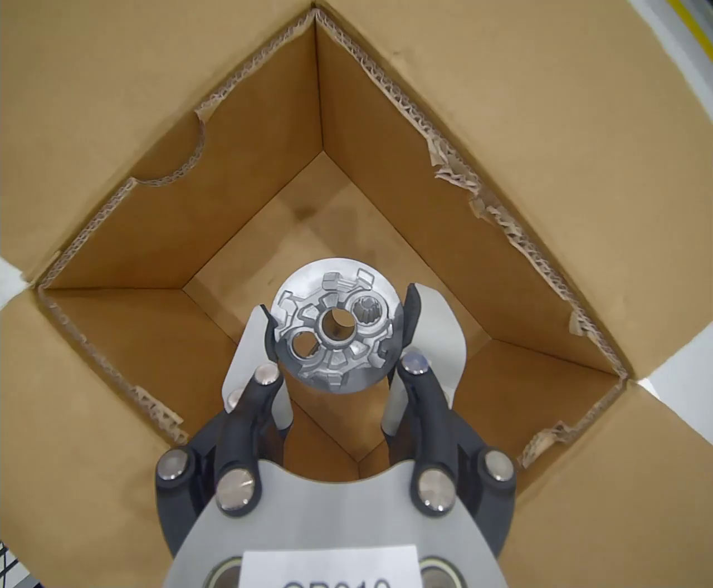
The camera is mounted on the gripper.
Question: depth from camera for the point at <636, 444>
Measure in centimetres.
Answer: 15.1

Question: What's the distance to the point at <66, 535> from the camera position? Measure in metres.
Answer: 0.134

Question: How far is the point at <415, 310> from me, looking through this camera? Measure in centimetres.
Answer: 10.5

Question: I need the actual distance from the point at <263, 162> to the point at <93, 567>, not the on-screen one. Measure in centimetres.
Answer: 28.8

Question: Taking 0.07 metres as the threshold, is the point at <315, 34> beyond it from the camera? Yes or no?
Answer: yes

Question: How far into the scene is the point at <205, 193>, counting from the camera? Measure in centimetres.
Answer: 19.9

